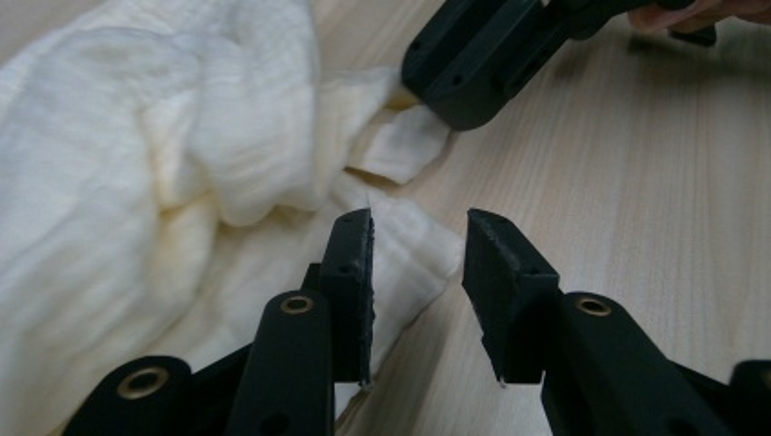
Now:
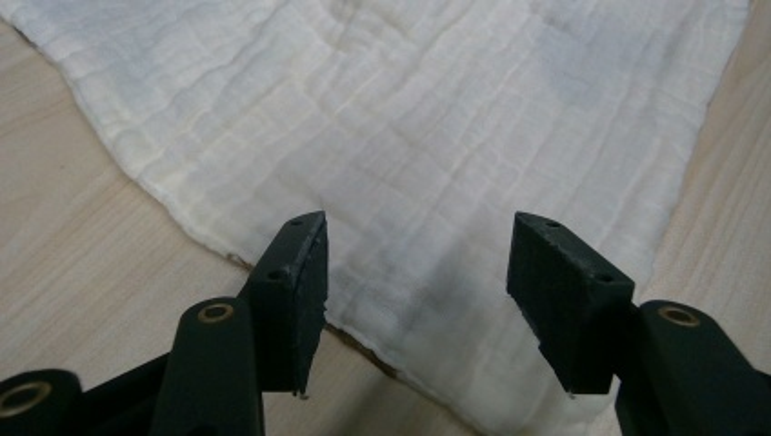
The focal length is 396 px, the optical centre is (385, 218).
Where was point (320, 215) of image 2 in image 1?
on the gripper
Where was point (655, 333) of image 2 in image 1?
on the gripper
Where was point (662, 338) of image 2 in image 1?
on the gripper
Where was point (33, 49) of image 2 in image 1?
out of view
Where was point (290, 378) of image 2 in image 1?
on the gripper
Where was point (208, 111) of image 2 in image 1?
out of view
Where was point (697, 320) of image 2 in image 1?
on the gripper
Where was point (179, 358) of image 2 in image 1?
on the gripper
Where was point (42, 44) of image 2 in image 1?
out of view
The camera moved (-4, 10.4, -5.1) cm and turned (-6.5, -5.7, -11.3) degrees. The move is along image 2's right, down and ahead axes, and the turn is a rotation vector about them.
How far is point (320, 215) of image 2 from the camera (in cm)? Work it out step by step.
In image 1: it moves with the camera, so can't triangulate
Estimated depth ≈ 9.7 cm
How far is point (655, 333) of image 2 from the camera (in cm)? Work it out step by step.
In image 1: it moves with the camera, so can't triangulate
Estimated depth ≈ 6.2 cm
